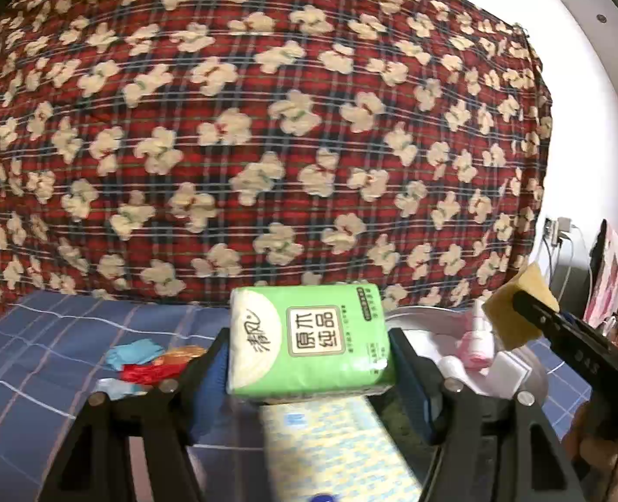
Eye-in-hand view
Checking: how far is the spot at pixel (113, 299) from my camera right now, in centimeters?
38.0 centimeters
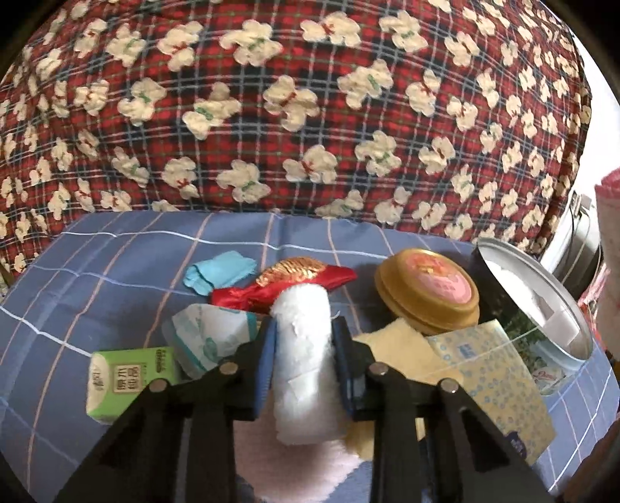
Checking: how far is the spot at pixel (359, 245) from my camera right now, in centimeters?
32.9 centimeters
